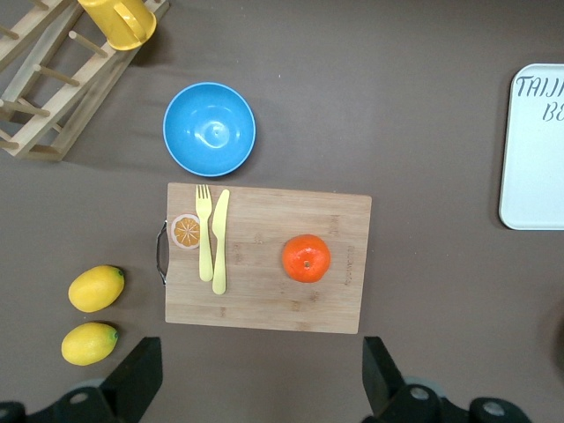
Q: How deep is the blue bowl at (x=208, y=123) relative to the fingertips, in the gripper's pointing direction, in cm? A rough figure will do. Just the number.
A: 38
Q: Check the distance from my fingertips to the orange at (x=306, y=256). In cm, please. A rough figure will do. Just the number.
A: 34
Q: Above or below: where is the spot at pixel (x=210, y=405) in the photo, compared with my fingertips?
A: below
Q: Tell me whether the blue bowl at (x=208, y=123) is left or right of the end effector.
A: left
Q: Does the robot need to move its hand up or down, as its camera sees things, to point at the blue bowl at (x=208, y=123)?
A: up
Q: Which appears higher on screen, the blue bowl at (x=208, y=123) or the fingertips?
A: the blue bowl at (x=208, y=123)
